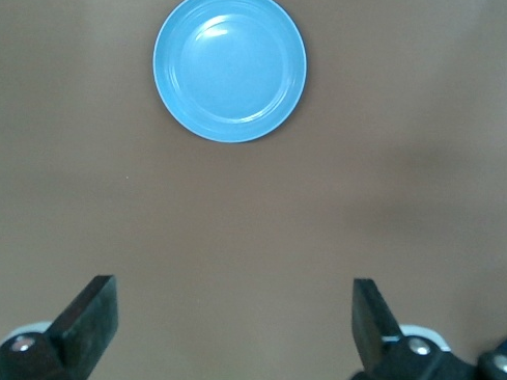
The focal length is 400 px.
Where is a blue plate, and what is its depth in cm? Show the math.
Position in the image: (228, 66)
Edge pixels: (156, 40), (302, 88)
Size in the image = √((302 - 156)² + (88 - 40)²) = 154 px
Actual size ≈ 19.9 cm
Distance from the camera = focal length · actual size / size in the image = 400 · 19.9 / 154 = 51.7 cm
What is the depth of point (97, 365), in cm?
64.3
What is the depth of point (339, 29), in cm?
52.4
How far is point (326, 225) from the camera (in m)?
0.58
